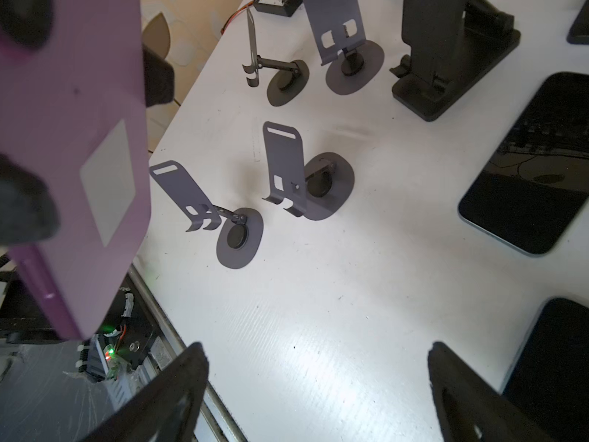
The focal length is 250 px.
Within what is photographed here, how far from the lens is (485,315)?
18.1 centimetres

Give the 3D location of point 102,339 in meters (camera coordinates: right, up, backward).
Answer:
(-0.288, -0.166, -0.410)

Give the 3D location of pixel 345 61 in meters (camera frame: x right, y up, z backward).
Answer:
(0.075, 0.214, -0.344)

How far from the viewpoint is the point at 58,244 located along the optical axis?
77 millimetres

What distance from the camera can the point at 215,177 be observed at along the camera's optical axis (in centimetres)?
44.1

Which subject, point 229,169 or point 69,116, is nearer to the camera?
point 69,116

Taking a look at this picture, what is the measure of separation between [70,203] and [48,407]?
60.9cm

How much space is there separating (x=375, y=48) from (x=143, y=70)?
33.1 centimetres

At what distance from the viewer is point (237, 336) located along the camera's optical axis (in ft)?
1.02

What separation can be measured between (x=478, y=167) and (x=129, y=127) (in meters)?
0.26

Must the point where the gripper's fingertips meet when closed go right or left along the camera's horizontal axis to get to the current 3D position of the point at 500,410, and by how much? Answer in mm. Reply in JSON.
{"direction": "right", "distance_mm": 43}

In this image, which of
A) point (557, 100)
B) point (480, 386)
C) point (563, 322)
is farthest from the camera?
point (557, 100)

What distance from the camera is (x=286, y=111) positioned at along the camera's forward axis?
39.4 cm

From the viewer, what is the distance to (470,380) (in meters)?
0.07

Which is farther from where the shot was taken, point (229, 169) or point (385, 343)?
point (229, 169)

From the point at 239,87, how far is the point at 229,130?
0.319 ft

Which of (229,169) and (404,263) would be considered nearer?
(404,263)

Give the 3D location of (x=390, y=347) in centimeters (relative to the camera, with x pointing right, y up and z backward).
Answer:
(8.5, -10.4, -21.3)

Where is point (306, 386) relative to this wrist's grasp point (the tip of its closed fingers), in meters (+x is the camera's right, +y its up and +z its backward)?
(0.004, -0.103, -0.150)

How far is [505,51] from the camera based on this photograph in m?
0.22

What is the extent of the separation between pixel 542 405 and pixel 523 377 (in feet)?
0.05

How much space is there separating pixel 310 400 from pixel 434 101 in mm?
300

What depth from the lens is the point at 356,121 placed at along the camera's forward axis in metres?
0.31

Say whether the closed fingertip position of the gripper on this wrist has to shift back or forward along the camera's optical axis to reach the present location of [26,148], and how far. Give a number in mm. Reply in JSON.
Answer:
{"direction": "back", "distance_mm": 36}

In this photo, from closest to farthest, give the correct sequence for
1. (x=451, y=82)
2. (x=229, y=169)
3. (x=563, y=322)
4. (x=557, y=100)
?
(x=563, y=322), (x=557, y=100), (x=451, y=82), (x=229, y=169)

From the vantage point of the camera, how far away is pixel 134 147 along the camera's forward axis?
106mm

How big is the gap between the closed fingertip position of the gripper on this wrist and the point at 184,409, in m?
0.05
